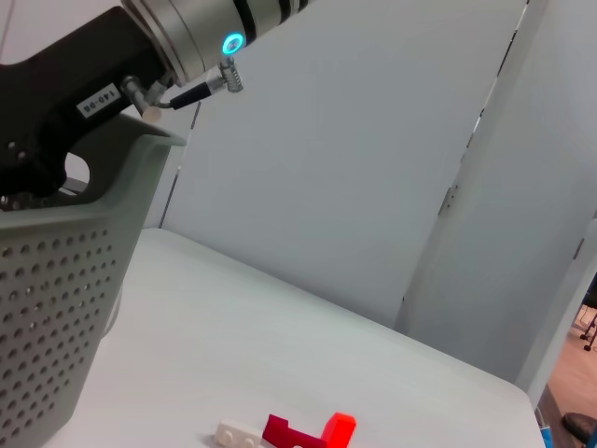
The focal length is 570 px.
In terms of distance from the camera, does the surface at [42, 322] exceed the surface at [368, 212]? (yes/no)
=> No.
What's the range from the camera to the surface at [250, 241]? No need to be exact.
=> That's 0.88 m.
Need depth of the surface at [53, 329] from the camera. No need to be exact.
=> Looks like 0.28 m.
